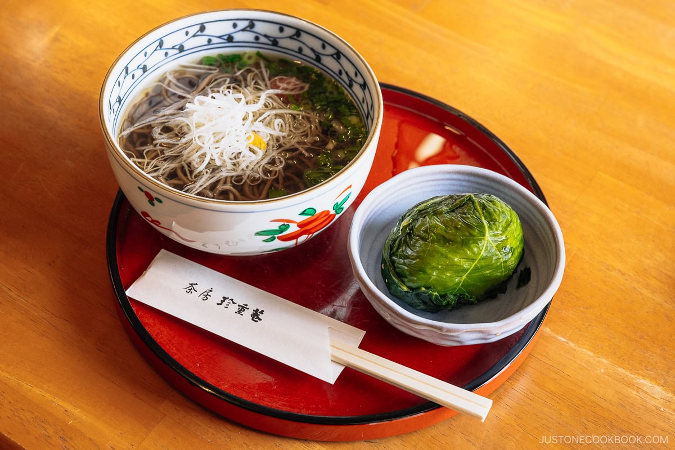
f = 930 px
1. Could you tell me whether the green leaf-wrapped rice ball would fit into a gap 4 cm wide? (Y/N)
N.
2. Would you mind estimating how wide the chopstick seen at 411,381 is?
Around 1.1 cm.
